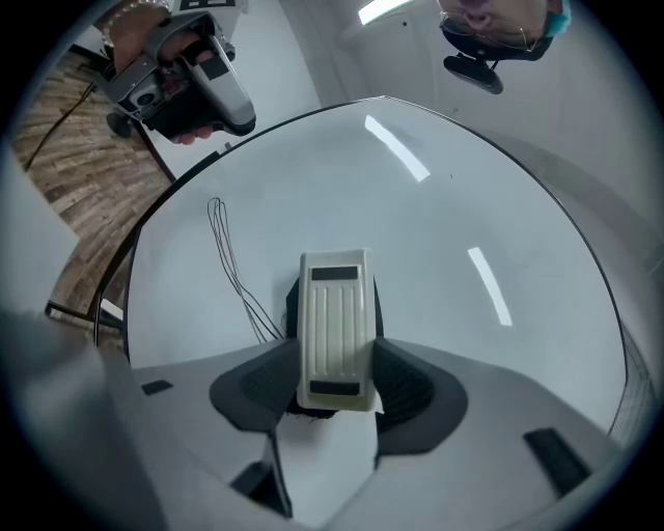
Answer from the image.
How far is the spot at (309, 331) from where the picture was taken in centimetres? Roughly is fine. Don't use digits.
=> Eleven centimetres.
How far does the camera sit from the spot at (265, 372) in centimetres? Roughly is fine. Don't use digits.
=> Seven centimetres.
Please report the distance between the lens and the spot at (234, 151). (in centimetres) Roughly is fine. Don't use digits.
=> Thirty centimetres.
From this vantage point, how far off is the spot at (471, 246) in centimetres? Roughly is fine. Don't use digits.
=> Thirteen centimetres.
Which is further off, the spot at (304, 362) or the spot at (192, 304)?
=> The spot at (192, 304).
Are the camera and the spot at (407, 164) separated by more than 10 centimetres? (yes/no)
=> Yes.
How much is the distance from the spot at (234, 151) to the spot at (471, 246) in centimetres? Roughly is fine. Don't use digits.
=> Fifty centimetres.
